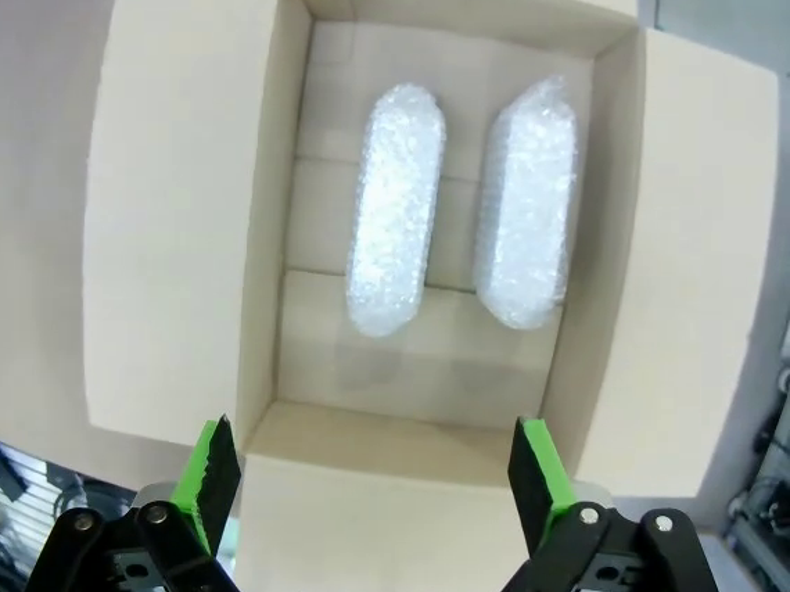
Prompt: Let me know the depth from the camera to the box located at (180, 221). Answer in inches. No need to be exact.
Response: Around 13 inches

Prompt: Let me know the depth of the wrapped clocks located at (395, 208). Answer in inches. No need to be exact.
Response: Around 13 inches

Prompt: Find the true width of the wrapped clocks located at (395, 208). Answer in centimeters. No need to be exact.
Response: Around 5 centimeters

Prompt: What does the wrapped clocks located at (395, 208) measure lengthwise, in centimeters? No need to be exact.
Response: Around 18 centimeters

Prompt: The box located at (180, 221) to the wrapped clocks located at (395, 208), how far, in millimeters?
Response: Around 144 millimeters

